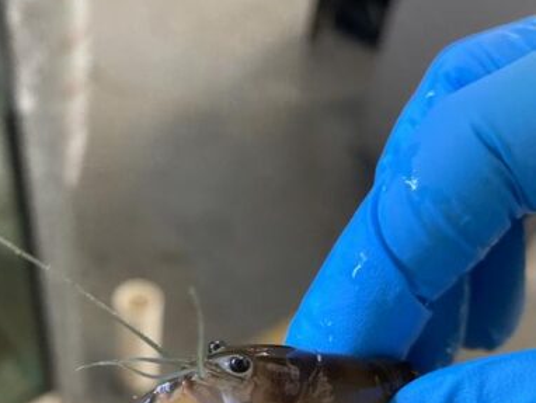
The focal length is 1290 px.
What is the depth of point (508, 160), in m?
0.564
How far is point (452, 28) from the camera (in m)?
1.015
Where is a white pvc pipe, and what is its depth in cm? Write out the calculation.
Pixel: (143, 319)
Edge pixels: (138, 392), (139, 280)
Size in pixels = sqrt((139 - 138)**2 + (392 - 280)**2) = 112 px
True size ~ 8.0 cm
Depth = focal length * true size / size in pixels = 1290 * 8.0 / 112 = 92.1 cm
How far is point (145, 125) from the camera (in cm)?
124.2
